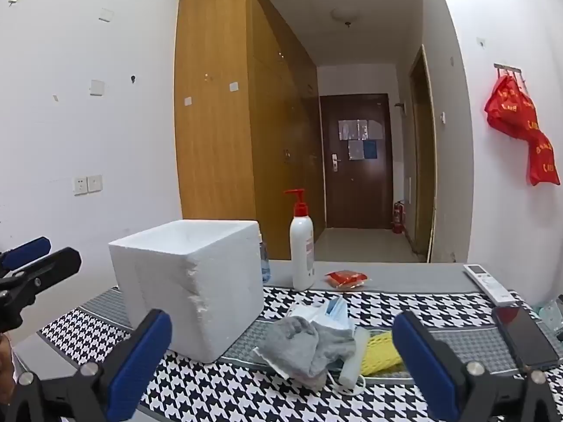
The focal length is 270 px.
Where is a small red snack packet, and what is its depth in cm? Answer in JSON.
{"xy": [346, 278], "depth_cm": 51.7}
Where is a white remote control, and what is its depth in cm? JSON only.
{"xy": [488, 282], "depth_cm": 41.7}
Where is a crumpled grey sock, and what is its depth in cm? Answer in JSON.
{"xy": [303, 345], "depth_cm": 29.4}
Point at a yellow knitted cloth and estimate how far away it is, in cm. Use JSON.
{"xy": [380, 356], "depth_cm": 29.2}
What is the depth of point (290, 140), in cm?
232.3
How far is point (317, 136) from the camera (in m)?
3.538
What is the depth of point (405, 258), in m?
2.649
